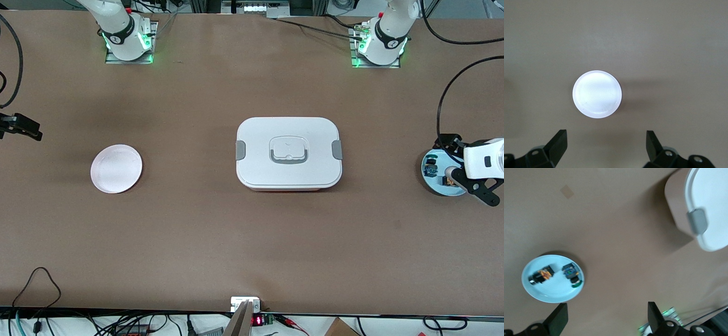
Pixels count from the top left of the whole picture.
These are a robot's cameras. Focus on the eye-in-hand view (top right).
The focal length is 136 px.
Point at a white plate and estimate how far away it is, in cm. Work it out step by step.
Location: (597, 95)
Opposite edges: (579, 76), (614, 111)
Apparent size = sqrt((614 - 579)^2 + (111 - 76)^2) = 49 px
True size ≈ 18.5 cm
Depth = focal length * true size / apparent size = 136 * 18.5 / 49 = 51.3 cm
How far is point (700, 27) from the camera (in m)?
0.49
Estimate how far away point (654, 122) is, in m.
0.55
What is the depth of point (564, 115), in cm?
54.1
